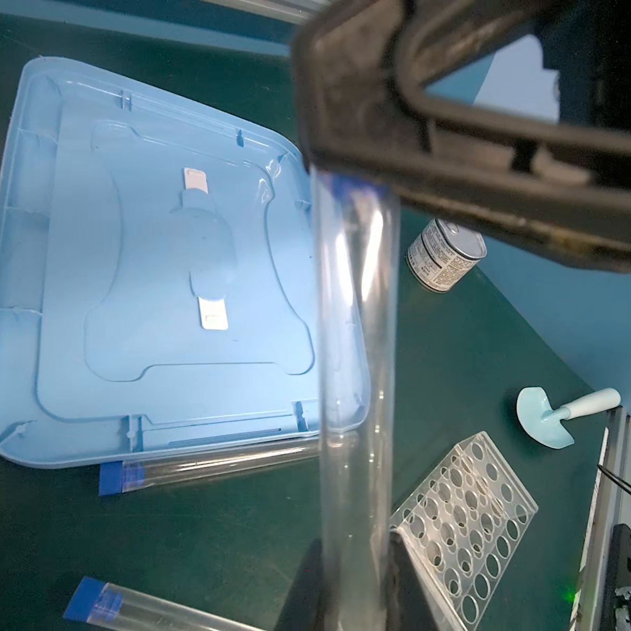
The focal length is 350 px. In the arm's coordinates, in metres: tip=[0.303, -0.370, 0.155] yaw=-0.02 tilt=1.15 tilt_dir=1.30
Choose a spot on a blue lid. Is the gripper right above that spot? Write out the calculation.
Blue lid: at (146, 321)
Where the gripper would land: (224, 593)
Error right in the image ≈ -0.082 m
Error up in the image ≈ 0.143 m
Image right, in the arm's axes = (cos(yaw), sin(yaw)) = (cos(-0.02), sin(-0.02)) = (1.000, -0.020)
Image up, in the arm's axes = (-sin(yaw), cos(yaw)) = (0.020, 1.000)
Move = error right × image right + error up × image up = -0.082 × (1.000, -0.020) + 0.143 × (0.020, 1.000) = (-0.079, 0.145) m
Target = tip + move = (0.303, -0.370) + (-0.079, 0.145) = (0.224, -0.225) m
Length of the move = √((-0.079)² + 0.145²) = 0.165 m
Lined up (within 0.02 m)? 0.165 ≥ 0.02, so no
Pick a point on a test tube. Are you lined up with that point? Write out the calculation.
Test tube: at (108, 606)
Where the gripper would land: (224, 593)
Error right in the image ≈ -0.054 m
Error up in the image ≈ -0.006 m
Image right, in the arm's axes = (cos(yaw), sin(yaw)) = (cos(-0.02), sin(-0.02)) = (1.000, -0.020)
Image up, in the arm's axes = (-sin(yaw), cos(yaw)) = (0.020, 1.000)
Move = error right × image right + error up × image up = -0.054 × (1.000, -0.020) + (-0.006) × (0.020, 1.000) = (-0.054, -0.005) m
Target = tip + move = (0.303, -0.370) + (-0.054, -0.005) = (0.249, -0.375) m
Length of the move = √((-0.054)² + (-0.005)²) = 0.054 m
Lined up (within 0.02 m)? 0.054 ≥ 0.02, so no
